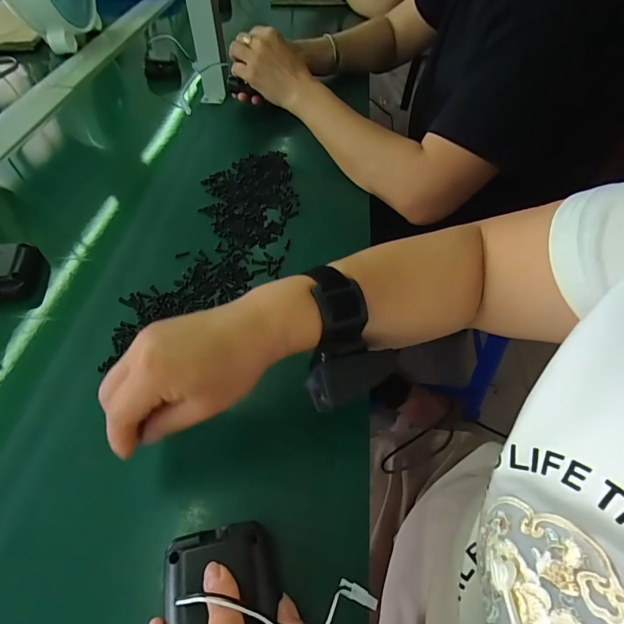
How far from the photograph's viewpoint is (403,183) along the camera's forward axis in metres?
0.474

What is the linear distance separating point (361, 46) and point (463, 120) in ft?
1.058

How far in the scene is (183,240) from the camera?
1.511 ft

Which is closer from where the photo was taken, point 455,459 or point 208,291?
point 208,291

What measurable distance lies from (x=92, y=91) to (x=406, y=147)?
0.858 meters

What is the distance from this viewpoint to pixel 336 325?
25.7 centimetres

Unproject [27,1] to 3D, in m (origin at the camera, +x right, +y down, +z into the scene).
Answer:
(-0.570, -0.621, 0.779)

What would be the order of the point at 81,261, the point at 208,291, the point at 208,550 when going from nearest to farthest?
1. the point at 208,550
2. the point at 208,291
3. the point at 81,261

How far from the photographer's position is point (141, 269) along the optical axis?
44.2 centimetres

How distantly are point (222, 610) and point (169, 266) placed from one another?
333mm

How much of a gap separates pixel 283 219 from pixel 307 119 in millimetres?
161

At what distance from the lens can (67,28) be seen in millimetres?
824

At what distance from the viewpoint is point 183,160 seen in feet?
2.058

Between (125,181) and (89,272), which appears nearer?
(89,272)

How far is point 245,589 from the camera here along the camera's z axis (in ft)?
0.732

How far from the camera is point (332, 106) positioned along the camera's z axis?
518mm

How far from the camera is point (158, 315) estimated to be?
1.253 feet

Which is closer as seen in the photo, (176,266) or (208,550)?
(208,550)

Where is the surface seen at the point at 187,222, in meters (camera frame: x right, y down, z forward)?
(-0.157, -0.113, 0.487)

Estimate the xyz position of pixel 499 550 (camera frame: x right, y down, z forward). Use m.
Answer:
(0.100, 0.128, 0.207)

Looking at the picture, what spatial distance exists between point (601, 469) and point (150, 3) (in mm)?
1289

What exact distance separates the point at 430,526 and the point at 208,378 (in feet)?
0.948

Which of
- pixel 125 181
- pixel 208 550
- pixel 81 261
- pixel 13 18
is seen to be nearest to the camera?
pixel 208 550
